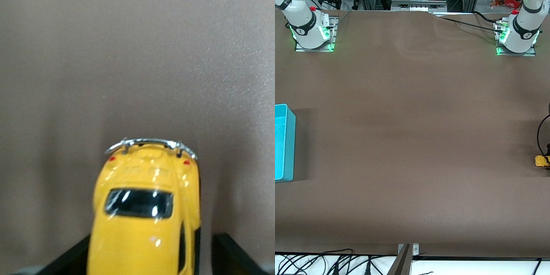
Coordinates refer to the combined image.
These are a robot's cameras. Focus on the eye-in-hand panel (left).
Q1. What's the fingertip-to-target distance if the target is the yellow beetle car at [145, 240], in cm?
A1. 6.4 centimetres

